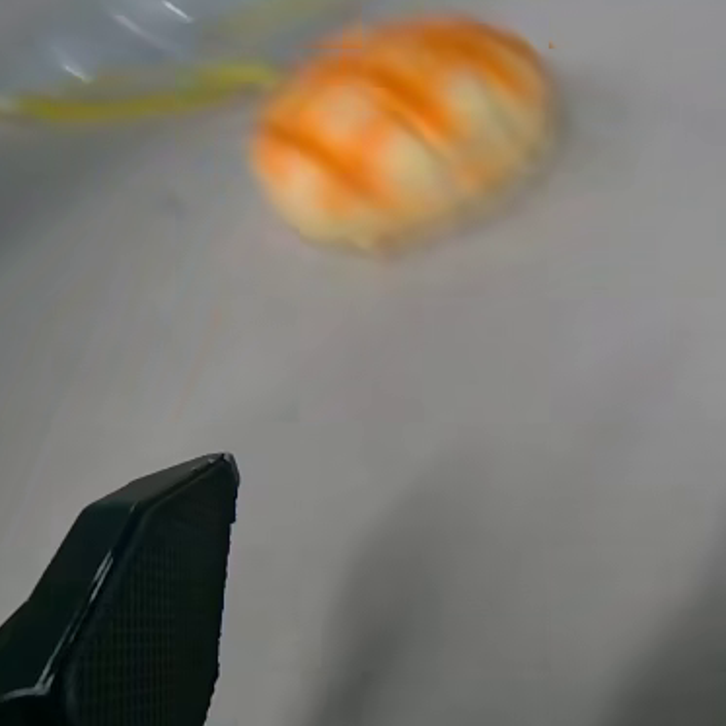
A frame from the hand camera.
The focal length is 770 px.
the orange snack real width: 8.8 centimetres
